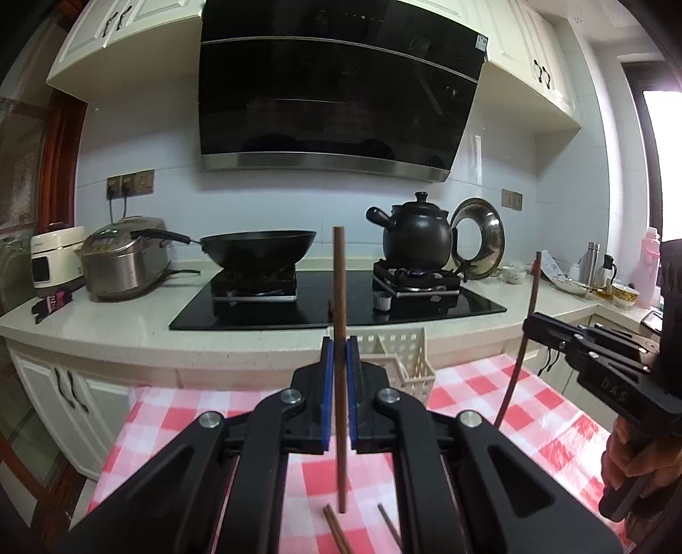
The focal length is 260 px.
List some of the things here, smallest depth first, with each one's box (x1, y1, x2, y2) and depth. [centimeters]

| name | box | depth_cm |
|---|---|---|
| white plastic basket | [347, 326, 436, 405] | 39.5 |
| black wok | [131, 229, 316, 275] | 56.0 |
| black gas stove | [170, 266, 506, 330] | 61.9 |
| black ceramic pot | [366, 192, 453, 271] | 67.0 |
| round metal lid | [451, 198, 505, 280] | 82.1 |

